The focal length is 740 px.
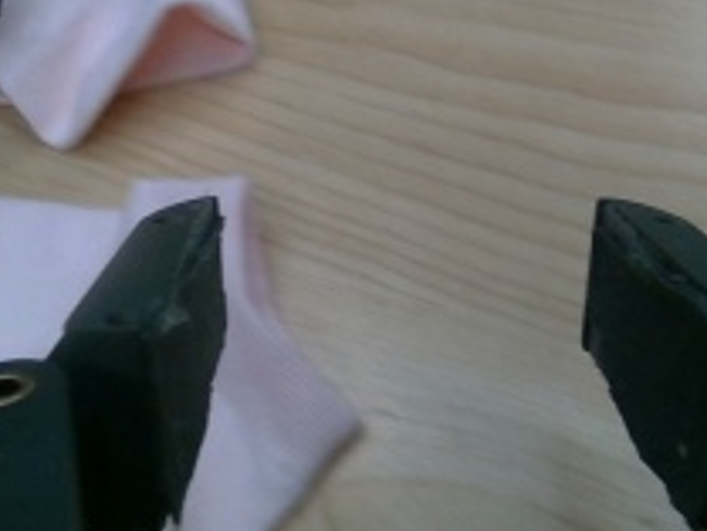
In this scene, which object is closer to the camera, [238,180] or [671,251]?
[671,251]

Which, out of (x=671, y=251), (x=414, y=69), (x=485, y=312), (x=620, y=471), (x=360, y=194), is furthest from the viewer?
(x=414, y=69)

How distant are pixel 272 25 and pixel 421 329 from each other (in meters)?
0.111

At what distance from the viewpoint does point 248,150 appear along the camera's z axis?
18.7 centimetres

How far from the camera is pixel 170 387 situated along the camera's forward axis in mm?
73

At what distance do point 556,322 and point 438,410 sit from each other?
0.030m

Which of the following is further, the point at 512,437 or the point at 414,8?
the point at 414,8

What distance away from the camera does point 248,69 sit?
20.5 cm

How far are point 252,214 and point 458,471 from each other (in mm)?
77

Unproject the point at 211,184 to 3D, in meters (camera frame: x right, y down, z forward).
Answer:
(-0.035, -0.020, 0.179)

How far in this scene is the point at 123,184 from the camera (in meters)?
0.188

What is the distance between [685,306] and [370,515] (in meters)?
0.077

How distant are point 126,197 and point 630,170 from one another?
12.2 centimetres

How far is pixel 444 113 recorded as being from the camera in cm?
18.3

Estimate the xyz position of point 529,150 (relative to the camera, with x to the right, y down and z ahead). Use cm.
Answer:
(4.2, -2.7, 17.2)

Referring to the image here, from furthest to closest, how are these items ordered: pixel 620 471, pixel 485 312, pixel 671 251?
pixel 485 312 → pixel 620 471 → pixel 671 251

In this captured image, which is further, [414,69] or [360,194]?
[414,69]

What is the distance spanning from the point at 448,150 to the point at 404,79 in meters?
0.028

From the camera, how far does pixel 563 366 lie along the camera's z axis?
0.143 m

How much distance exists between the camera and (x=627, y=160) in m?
0.167

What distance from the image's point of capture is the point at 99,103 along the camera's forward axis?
195 millimetres

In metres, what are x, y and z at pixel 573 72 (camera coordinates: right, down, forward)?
(0.056, -0.049, 0.184)

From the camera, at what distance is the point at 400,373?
148 millimetres
